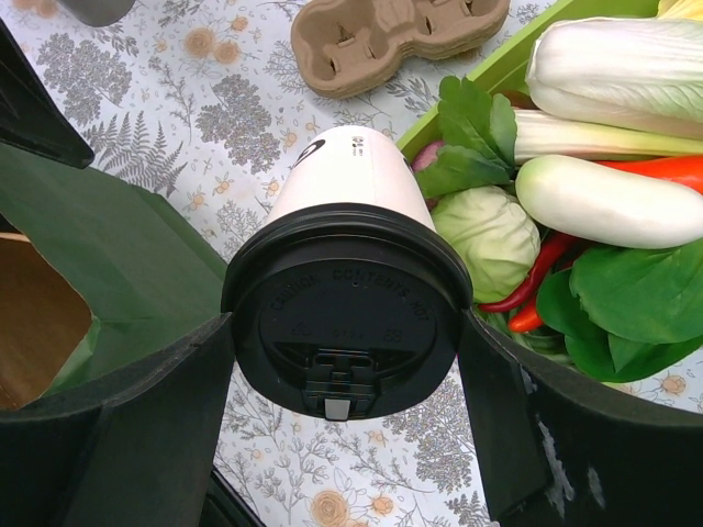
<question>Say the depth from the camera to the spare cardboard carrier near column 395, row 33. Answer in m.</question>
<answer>0.422m from the camera.</answer>
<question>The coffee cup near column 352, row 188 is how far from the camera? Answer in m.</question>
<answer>0.154m, roughly.</answer>
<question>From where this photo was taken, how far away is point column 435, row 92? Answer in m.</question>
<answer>Depth: 0.470m.</answer>
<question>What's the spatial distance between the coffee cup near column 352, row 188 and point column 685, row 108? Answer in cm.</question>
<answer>~28.9cm</answer>
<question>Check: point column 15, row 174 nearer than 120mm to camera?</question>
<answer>no</answer>
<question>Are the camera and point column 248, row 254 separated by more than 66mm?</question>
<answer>yes</answer>
